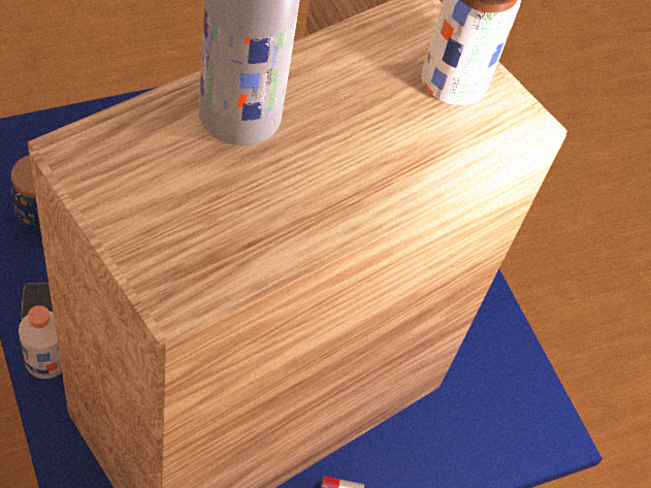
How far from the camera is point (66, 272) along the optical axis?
1.18 metres

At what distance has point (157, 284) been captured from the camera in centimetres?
101.5

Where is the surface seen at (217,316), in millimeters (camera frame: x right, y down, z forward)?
(-101, 67, 1004)

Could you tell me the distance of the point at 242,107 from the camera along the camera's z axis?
3.519ft

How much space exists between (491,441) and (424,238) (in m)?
0.59

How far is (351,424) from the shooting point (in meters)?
1.56

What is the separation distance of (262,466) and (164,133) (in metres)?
0.54

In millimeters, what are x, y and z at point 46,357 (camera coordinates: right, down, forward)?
(-406, 165, 1560)

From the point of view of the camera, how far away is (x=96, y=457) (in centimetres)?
154.7

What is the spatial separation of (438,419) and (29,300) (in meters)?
0.66

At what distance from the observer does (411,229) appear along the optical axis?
44.35 inches

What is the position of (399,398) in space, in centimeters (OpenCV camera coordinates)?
(11.1, 23.1, 160.8)

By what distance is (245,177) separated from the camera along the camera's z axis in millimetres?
1099

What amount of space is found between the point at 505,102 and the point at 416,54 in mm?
115

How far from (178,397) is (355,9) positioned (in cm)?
64.2

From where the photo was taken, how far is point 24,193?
5.492 ft

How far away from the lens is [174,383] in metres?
1.06

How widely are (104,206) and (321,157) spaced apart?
0.756 ft
